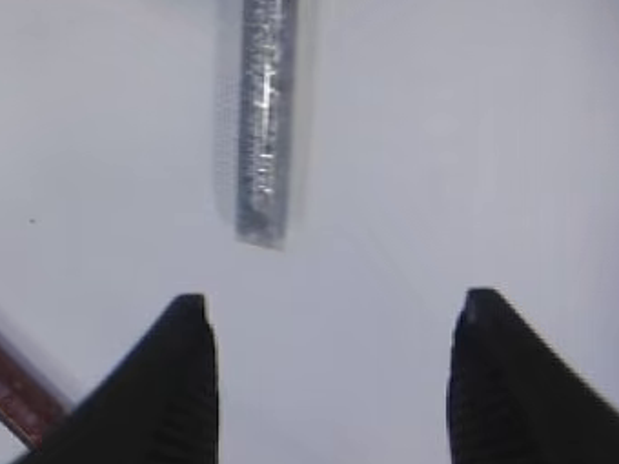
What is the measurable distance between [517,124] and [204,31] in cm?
8.8

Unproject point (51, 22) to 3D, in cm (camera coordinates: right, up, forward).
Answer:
(-7.0, 5.7, 24.1)

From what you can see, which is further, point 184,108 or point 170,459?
point 184,108

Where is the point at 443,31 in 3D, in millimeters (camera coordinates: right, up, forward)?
(35, 52, 227)

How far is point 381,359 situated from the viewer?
27.6 centimetres

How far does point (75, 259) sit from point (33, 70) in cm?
6.0

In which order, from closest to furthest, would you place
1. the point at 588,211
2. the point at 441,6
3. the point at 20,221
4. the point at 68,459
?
the point at 68,459, the point at 441,6, the point at 588,211, the point at 20,221

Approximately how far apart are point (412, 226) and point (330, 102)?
43 millimetres

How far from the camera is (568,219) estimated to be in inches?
9.71

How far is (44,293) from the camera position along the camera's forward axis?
28.2 centimetres

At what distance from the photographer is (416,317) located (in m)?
0.268

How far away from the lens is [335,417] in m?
0.289

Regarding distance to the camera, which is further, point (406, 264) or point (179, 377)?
point (406, 264)

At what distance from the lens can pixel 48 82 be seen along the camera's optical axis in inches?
9.80

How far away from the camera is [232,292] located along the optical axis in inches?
10.73

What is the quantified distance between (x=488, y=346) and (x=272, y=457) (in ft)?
0.689

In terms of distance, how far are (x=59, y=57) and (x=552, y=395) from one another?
191 mm

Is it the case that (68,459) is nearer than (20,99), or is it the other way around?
(68,459)

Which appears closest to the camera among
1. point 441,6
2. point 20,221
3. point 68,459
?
point 68,459

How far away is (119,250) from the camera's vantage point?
27.1 cm

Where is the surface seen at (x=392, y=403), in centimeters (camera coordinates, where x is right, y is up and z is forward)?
(2.6, -5.2, 28.3)

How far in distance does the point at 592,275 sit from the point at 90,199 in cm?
14.6

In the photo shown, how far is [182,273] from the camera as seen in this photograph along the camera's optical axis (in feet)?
0.892
